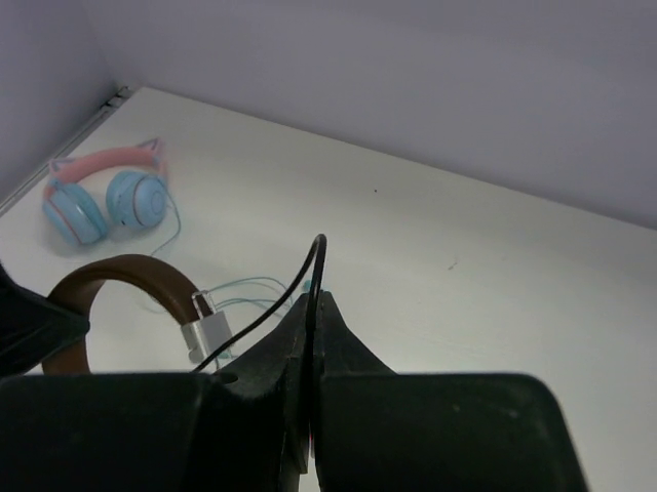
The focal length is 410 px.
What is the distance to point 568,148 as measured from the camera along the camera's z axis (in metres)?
0.595

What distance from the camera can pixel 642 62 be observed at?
1.573 ft

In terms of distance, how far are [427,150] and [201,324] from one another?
53.9 centimetres

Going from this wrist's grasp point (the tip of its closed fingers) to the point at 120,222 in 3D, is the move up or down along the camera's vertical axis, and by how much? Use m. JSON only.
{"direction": "up", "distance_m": 0.054}

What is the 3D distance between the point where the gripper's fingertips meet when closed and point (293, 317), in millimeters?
35

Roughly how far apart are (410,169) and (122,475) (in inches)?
27.28

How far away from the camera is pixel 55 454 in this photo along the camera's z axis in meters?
0.030

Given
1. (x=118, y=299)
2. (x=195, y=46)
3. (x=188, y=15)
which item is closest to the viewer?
(x=118, y=299)

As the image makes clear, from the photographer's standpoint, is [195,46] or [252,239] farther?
[195,46]

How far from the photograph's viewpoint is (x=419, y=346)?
1.673 feet

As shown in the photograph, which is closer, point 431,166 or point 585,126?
point 585,126

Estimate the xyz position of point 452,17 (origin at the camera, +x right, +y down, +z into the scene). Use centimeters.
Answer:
(15.5, -29.4, 51.1)

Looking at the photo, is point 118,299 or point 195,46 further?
point 195,46

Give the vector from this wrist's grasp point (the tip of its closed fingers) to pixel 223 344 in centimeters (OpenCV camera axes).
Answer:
(-6.3, 4.2, 10.9)

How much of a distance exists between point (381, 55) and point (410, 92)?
0.070 meters

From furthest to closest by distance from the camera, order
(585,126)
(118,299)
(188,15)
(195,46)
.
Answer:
1. (195,46)
2. (188,15)
3. (585,126)
4. (118,299)

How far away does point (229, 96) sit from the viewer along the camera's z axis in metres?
0.734

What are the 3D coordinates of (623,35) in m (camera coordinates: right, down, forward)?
(0.340, -0.248, 0.465)

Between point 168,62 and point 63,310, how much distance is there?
584mm

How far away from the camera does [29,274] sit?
54.1 centimetres

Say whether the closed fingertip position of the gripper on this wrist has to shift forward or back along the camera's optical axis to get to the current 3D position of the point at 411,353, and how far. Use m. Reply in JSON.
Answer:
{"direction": "forward", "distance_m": 0.356}

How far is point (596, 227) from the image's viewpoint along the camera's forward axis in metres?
0.638

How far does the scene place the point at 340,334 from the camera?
0.329 ft

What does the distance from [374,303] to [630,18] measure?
443mm

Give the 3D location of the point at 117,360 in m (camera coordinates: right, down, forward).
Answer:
(-0.255, 0.134, 0.482)

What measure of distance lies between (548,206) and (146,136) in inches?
27.09

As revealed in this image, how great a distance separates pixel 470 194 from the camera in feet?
2.180
